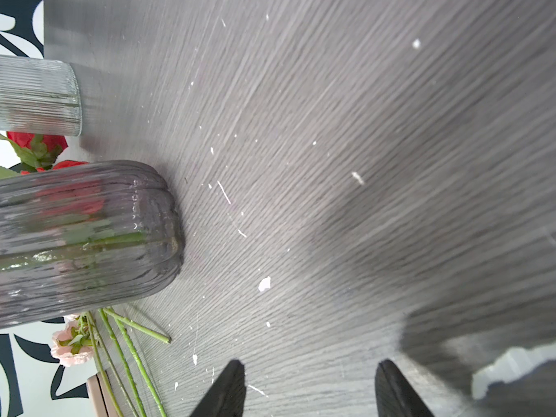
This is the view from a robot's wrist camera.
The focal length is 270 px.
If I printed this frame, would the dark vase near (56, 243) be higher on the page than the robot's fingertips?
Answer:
yes
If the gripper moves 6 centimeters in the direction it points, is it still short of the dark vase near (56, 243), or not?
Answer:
yes
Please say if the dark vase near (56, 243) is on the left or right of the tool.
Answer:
left
